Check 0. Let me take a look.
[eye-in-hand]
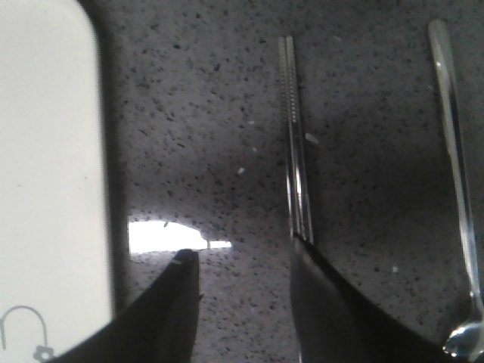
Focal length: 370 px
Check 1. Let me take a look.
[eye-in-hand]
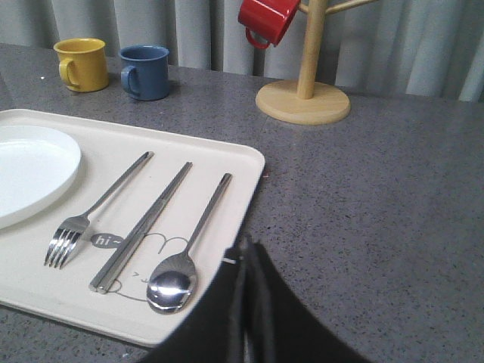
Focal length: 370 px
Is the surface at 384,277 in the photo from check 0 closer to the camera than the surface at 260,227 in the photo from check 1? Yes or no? Yes
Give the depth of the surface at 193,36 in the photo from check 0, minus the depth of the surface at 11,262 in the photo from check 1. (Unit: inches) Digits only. -5.4
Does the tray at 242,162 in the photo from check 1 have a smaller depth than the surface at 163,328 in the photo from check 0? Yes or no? No
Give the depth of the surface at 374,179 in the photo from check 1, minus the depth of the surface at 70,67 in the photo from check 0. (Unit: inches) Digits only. 10.0
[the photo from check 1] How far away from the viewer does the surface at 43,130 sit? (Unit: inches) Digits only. 17.9
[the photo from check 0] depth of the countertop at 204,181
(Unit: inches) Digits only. 7.3
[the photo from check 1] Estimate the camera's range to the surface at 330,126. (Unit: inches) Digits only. 21.1
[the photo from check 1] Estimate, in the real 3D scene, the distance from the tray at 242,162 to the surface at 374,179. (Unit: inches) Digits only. 6.1
